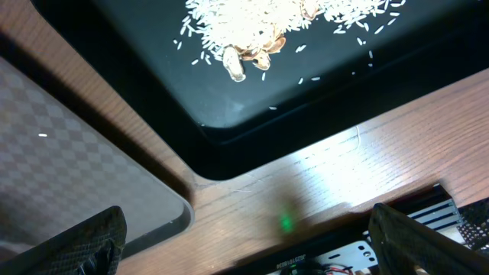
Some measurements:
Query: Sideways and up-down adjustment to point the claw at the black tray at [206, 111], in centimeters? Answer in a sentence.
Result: Slide 3 cm left and 0 cm up.
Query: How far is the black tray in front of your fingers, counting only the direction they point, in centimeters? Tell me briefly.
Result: 14 cm more.
